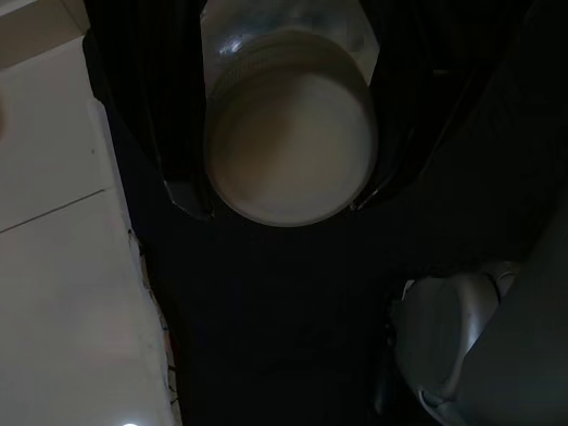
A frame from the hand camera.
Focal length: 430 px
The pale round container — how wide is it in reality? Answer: 3.3 centimeters
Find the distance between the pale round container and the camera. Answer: 8.5 centimeters
